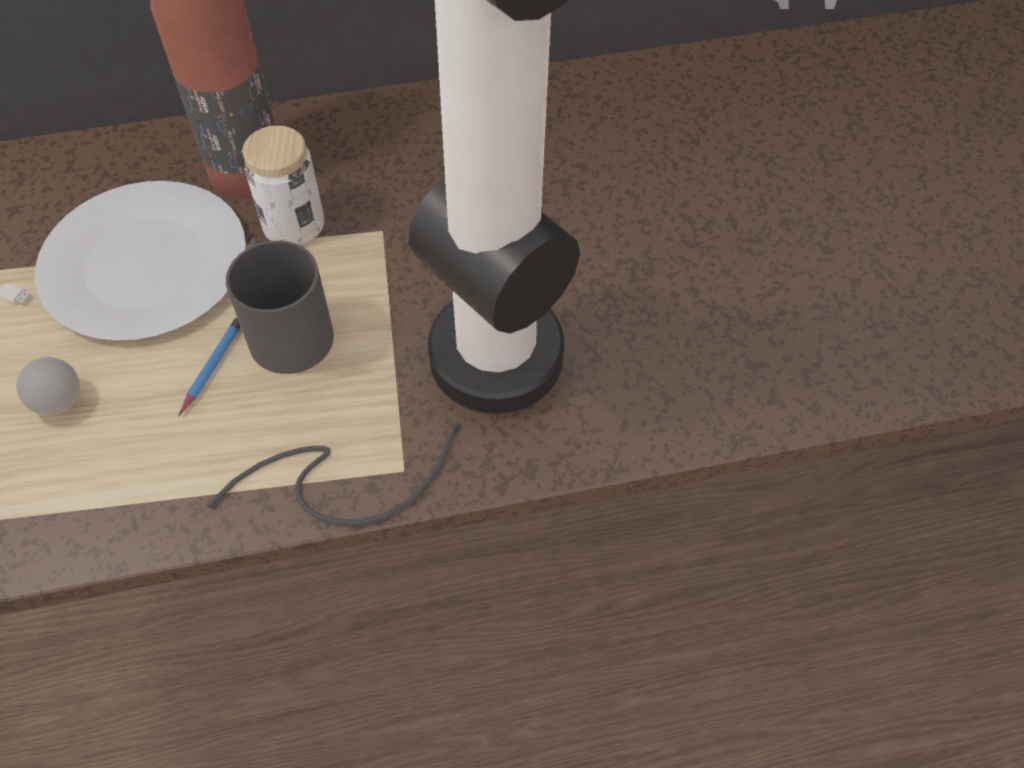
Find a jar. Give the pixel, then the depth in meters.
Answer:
(283, 184), 1.060 meters

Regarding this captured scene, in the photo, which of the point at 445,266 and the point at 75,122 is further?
the point at 75,122

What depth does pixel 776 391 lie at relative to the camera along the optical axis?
1041mm

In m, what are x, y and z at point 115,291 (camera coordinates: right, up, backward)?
(-0.422, 0.098, -1.106)

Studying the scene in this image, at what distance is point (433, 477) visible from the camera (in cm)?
98.3

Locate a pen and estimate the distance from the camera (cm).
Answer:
[211,364], 104.7 cm

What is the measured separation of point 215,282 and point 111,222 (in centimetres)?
15.8

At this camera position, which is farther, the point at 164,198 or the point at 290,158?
the point at 164,198

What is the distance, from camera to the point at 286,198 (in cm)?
107.7

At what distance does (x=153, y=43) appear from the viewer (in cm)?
131.2

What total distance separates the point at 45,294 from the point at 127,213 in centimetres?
13.4

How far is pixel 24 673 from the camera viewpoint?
6.050ft

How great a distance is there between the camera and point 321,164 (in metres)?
1.214

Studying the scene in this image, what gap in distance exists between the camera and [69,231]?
44.92 inches

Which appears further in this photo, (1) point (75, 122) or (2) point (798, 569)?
(2) point (798, 569)

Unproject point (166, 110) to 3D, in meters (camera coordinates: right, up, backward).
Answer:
(-0.465, 0.368, -1.401)

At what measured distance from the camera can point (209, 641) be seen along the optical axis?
1.876 m

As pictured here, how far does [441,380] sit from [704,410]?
26.2 centimetres

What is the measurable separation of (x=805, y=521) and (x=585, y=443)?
1132 millimetres
